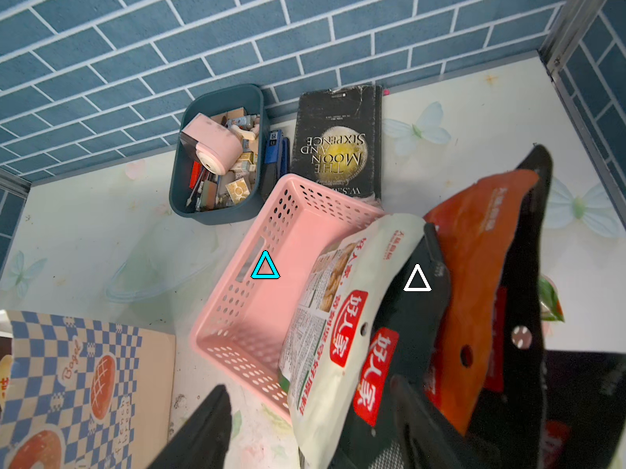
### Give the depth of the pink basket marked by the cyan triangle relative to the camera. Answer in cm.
41.2 cm

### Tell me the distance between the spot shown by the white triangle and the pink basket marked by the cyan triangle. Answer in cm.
28.8 cm

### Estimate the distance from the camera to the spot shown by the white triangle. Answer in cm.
16.1 cm

